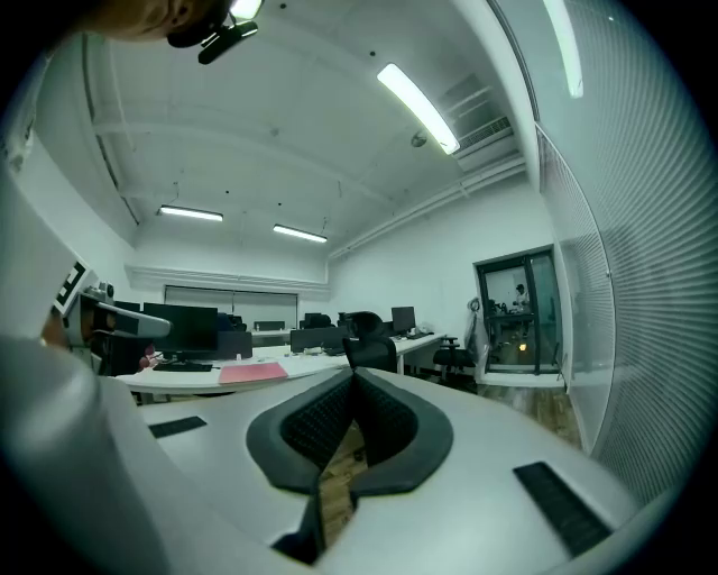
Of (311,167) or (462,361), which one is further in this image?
(311,167)

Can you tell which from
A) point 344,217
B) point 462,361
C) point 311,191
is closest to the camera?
point 462,361

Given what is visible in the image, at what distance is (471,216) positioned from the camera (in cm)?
228.7

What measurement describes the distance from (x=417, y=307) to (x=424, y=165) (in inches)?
98.17

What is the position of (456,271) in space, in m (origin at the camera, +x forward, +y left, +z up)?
(2.487, -1.583, 0.193)

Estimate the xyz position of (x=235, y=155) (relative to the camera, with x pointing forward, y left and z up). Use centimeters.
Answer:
(187.0, 187.5, 195.4)

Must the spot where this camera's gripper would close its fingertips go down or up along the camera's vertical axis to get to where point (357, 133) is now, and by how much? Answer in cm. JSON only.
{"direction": "up", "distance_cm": 215.8}

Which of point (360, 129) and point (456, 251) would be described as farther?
point (456, 251)

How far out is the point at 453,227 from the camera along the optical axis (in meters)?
2.528

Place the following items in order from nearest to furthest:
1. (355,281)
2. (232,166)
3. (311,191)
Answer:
(232,166), (311,191), (355,281)

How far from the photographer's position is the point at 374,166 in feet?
7.862

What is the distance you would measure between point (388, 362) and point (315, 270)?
452.7cm

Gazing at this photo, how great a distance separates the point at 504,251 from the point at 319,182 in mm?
3183

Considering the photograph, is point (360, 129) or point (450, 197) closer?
point (360, 129)

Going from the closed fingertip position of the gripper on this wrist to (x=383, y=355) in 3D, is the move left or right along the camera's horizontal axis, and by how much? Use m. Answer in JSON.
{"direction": "right", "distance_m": 0.157}

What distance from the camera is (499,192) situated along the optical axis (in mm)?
1908

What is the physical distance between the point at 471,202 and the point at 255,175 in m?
3.636

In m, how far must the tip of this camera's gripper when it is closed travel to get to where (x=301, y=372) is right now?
1.192

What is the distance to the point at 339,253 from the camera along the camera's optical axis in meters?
4.526

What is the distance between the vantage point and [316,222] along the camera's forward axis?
391.0 cm

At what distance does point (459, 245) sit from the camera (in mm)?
2455

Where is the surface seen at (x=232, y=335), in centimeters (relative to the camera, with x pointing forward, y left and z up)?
(126.1, 110.4, -46.0)

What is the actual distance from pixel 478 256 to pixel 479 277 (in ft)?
1.158

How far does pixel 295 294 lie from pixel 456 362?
4.424 metres

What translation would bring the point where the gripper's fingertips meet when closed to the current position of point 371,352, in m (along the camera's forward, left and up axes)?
(0.891, -0.095, -0.373)

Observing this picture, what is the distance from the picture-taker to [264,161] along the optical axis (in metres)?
2.113

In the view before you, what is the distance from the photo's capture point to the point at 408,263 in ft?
10.449
